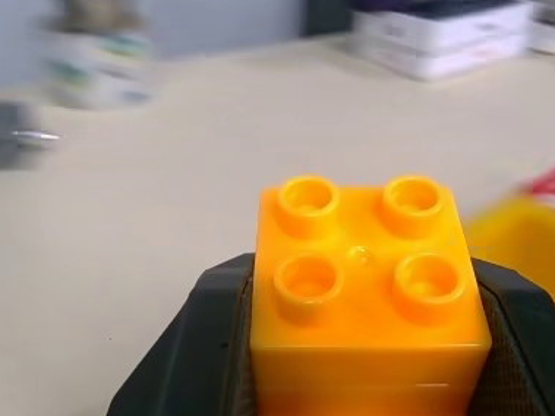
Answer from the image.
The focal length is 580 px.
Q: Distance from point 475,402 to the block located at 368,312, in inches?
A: Roughly 0.8 inches.
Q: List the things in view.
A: An orange toy brick, dark gripper fingers, a pale tabletop, a white box-like object, a pale container with coloured markings, a dark grey object at the left edge, and yellow and red items at the right edge.
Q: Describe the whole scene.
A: An orange toy brick with four round studs on top is between the dark fingers of a gripper, above a pale tabletop. Behind it, blurry items sit around the table, including a white box-like object and a pale container with coloured markings. Something yellow and something red are partly visible at the right edge.
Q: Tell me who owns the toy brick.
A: The photo can't show that.
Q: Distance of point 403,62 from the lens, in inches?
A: Roughly 22.1 inches.
